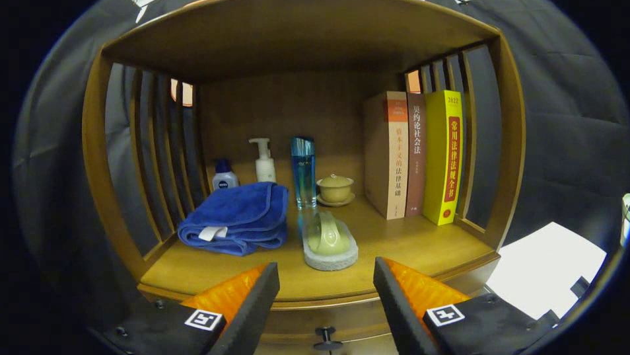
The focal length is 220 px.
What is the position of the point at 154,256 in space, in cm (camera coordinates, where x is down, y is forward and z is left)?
(15.0, 26.5, 27.1)

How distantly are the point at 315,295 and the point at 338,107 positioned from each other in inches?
18.65

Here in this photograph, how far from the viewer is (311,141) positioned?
480mm

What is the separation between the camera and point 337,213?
1.504 ft

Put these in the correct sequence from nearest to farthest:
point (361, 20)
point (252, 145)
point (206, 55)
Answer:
point (361, 20) → point (206, 55) → point (252, 145)

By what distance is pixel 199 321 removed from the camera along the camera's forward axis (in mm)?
57

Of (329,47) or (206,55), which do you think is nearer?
(206,55)

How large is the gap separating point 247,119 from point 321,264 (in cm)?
42.1

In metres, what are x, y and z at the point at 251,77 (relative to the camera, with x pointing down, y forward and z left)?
(-0.292, 0.482, 0.165)

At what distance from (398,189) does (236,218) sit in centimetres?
29.9

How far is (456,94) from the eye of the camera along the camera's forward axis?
0.958 feet

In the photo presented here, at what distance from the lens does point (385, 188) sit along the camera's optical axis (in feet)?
1.329

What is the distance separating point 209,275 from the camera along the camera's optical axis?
0.829 feet

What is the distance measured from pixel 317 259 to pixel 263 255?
0.096m

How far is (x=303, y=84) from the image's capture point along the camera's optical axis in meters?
0.499

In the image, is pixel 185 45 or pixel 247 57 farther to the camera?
pixel 247 57

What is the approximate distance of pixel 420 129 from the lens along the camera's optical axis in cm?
36.8
